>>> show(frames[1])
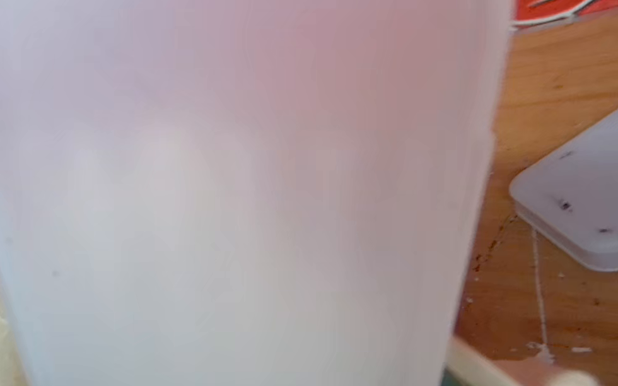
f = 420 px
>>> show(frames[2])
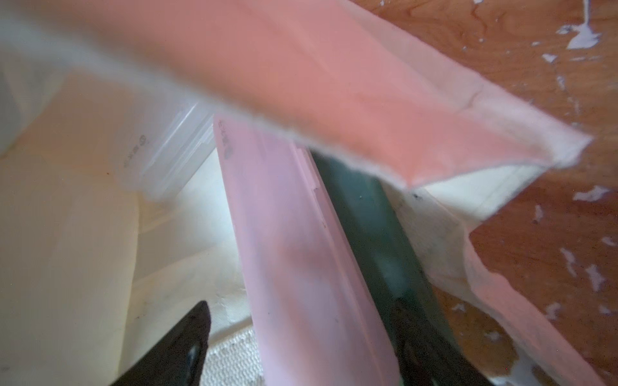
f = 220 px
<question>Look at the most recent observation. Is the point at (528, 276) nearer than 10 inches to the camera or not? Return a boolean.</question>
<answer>True</answer>
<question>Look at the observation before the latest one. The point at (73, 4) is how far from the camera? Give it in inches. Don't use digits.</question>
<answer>Two inches</answer>
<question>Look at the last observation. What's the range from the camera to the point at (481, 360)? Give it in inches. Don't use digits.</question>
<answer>Four inches</answer>
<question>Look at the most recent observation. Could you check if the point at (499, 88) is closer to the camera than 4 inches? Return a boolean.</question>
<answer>False</answer>
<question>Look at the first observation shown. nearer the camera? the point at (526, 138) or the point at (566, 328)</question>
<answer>The point at (566, 328)</answer>
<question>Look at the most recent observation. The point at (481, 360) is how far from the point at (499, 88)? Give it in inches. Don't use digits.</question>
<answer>Five inches</answer>
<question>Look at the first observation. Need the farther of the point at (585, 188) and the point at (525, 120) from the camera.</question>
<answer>The point at (525, 120)</answer>
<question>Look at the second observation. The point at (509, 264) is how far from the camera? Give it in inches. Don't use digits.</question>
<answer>Four inches</answer>
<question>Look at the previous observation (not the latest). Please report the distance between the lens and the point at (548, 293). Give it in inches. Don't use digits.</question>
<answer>Fourteen inches</answer>
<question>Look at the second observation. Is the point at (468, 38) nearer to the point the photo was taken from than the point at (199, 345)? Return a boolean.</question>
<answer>False</answer>
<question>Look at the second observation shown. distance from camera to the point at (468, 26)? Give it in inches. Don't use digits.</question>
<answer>Six inches</answer>
